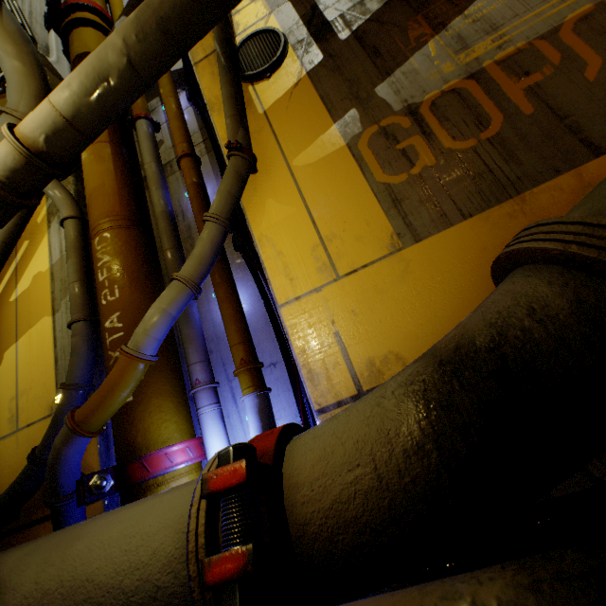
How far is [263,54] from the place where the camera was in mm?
3959

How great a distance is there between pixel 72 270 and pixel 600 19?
605 centimetres

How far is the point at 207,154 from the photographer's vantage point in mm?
4531

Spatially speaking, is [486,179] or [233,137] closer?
[486,179]

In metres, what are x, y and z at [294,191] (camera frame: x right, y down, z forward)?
(-0.10, -1.22, 3.33)

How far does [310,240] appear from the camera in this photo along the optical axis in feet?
10.2

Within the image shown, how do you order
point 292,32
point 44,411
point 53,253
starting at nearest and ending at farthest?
point 44,411, point 292,32, point 53,253

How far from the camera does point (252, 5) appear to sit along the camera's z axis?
4379 mm

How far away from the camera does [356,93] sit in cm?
340

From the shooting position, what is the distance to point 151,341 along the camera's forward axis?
8.86 feet

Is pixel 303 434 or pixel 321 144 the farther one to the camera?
pixel 321 144

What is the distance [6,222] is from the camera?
349cm

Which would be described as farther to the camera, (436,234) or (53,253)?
(53,253)

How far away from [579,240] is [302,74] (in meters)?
3.75

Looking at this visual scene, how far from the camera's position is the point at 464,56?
10.2 ft

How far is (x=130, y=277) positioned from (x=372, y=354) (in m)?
2.86

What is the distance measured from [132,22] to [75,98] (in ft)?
3.01

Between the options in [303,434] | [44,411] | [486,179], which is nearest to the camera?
[303,434]

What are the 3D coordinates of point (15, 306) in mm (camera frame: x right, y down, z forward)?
(-4098, 47, 4320)

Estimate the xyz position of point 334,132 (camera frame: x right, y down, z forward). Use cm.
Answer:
(35, -190, 336)

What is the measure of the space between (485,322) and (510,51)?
10.5 feet

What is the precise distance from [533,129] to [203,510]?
3781 millimetres

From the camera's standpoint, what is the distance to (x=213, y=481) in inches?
49.1
